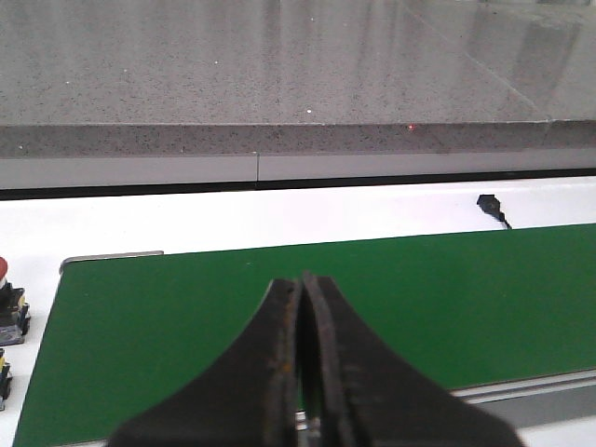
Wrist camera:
Switching this landscape shot to portrait by rotating it 90 degrees to the right, is the red cap near 3,261 above or below the green conveyor belt near 494,306?
above
Held up as a printed transparency and seen from its reverse side, which side of the green conveyor belt near 494,306 would the red cap near 3,261 be on, right or left?
right
